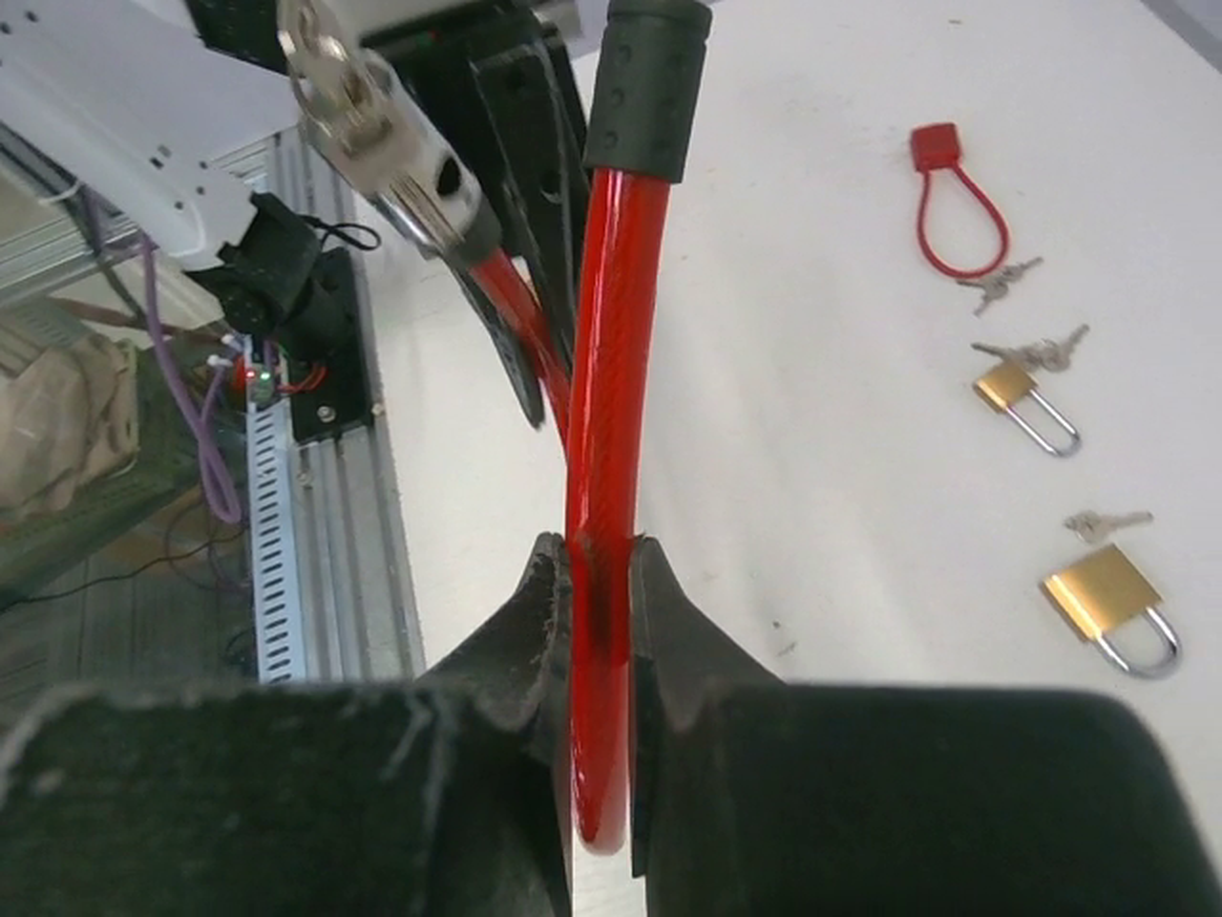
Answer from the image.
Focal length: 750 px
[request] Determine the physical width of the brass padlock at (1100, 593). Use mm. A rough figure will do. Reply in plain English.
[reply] The breadth of the brass padlock at (1100, 593) is about 47 mm.
